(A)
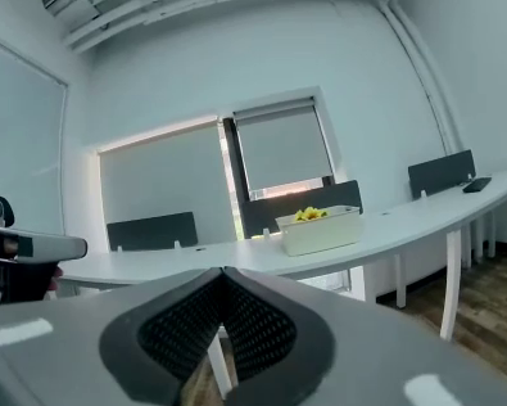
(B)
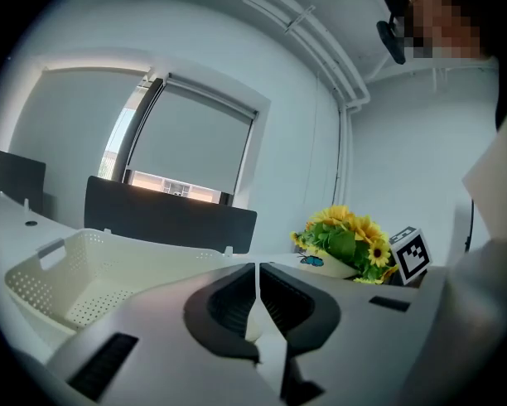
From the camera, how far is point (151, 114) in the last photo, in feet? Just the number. 1.8
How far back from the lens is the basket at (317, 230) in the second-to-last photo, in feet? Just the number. 2.6
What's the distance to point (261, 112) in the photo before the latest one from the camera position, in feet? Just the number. 4.9
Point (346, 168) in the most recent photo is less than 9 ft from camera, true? yep
